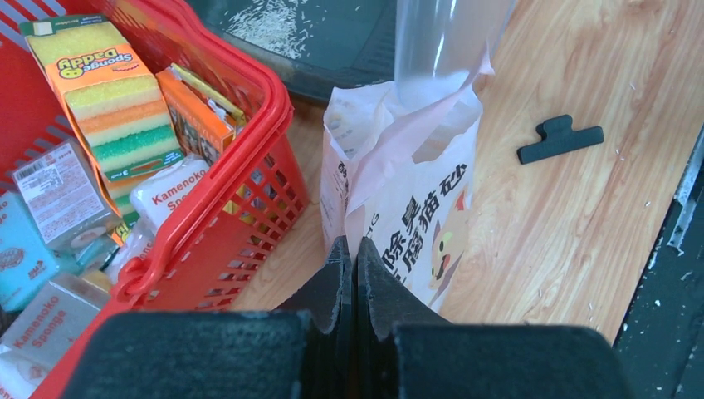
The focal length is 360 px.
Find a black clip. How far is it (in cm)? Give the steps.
Position in the image: (563, 140)
Opposite edges: (553, 118), (563, 153)
Span in pixels = √((563 - 553)² + (153 - 118)²) = 36 px
Real span ≈ 4.4 cm
Distance = focal length × real span / span in pixels = 360 × 4.4 / 36 = 44.0 cm
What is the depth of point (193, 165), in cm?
32.7
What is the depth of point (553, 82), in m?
0.455
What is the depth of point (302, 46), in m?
0.507
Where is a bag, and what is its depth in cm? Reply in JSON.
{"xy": [397, 151], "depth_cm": 16.6}
